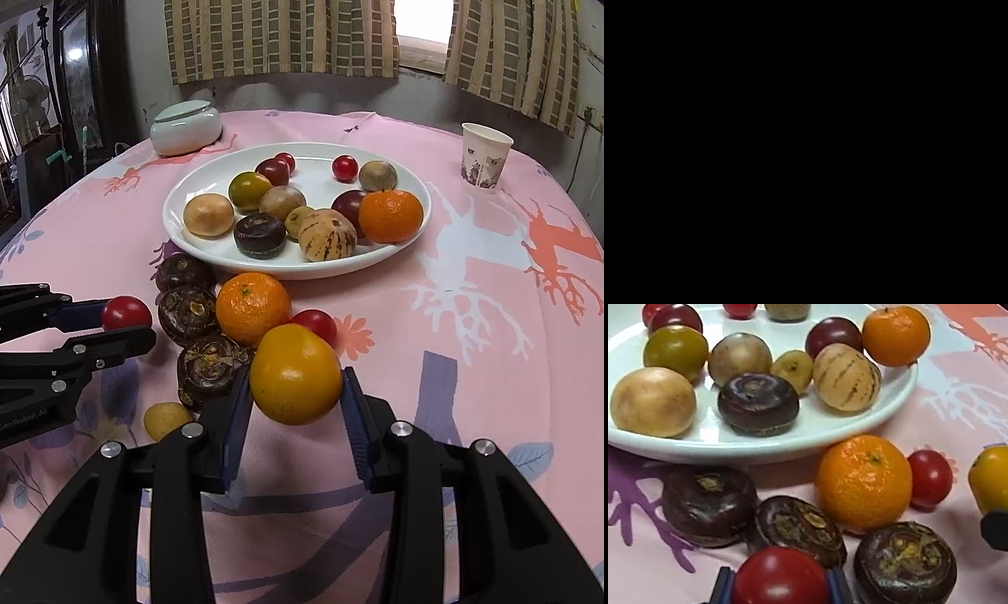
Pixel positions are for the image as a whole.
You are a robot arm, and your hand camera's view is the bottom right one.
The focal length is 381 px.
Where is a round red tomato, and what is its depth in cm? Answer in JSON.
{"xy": [780, 602], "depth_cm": 10.1}
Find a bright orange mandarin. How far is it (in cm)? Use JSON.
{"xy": [865, 483], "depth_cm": 15.8}
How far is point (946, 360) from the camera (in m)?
0.301
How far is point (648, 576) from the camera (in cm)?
15.3
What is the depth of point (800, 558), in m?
0.112
